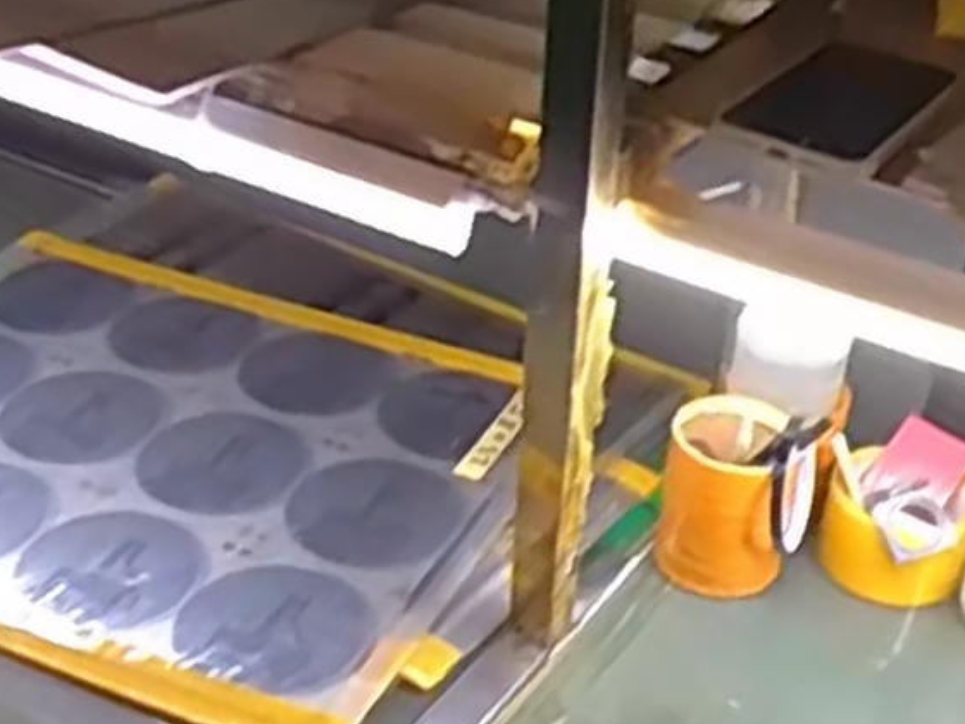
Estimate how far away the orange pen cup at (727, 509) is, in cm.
88.0
